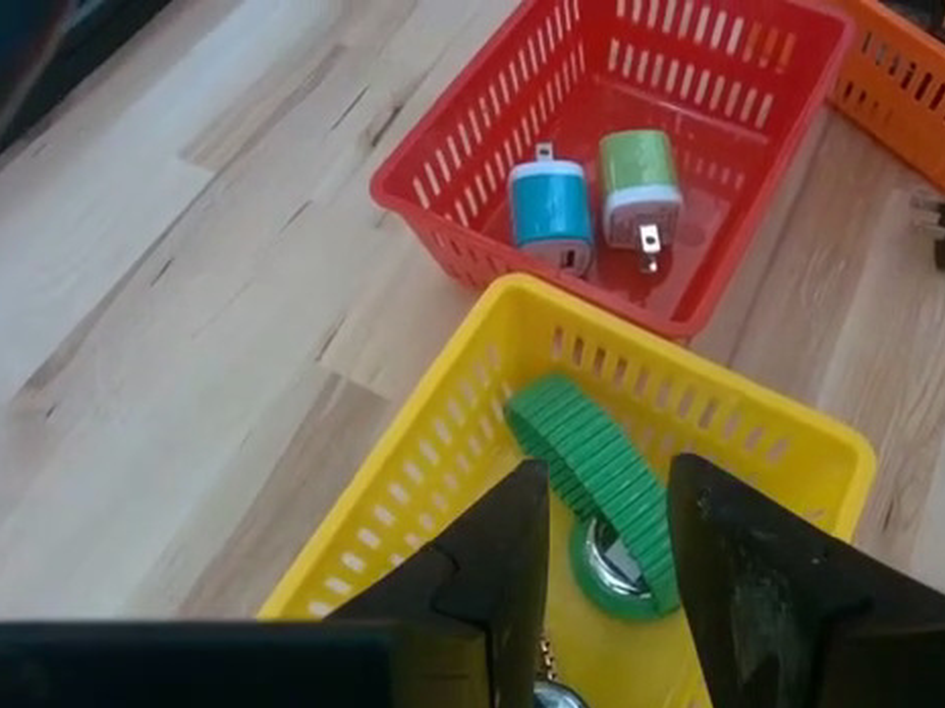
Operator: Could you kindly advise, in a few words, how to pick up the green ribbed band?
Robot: Grip the band gently
Operator: Looking at the wrist feed, should the fingers be moved up or down to point at the blue plug at [550, 210]?
Robot: up
Operator: How far should the end effector advance along its axis to be level with the green plug at [642, 188]?
Robot: 0.148 m
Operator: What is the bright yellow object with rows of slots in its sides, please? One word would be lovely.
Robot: Basket
Operator: to point at the green plug at [642, 188] how must the gripper move in left right and up down
Robot: 0.021 m to the right; 0.037 m up
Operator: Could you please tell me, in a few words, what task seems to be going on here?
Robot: Sorting small items into baskets
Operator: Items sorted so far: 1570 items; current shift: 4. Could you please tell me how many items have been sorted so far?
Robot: So far, 1570 items have been sorted.
